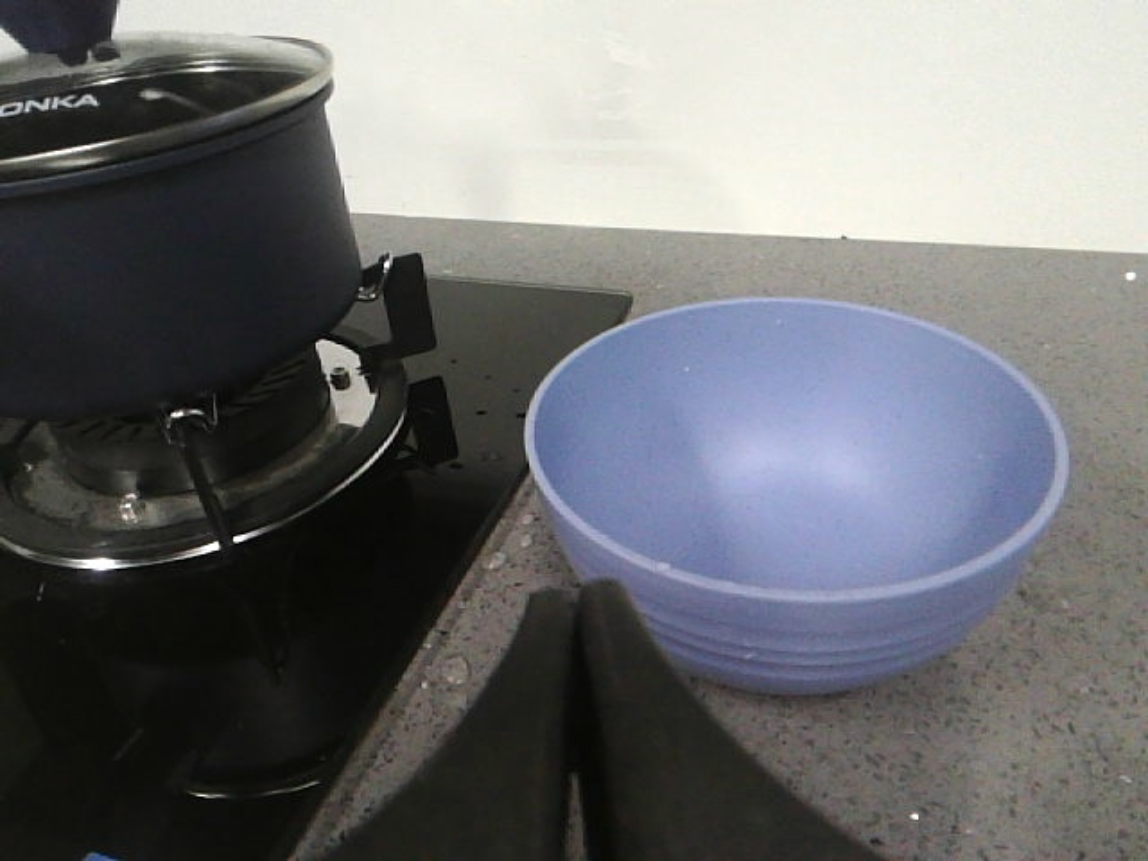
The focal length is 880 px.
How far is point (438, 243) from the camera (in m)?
0.572
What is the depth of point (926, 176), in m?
0.512
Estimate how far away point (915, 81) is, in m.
0.487
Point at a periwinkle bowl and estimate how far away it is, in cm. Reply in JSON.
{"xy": [799, 476], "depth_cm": 32.1}
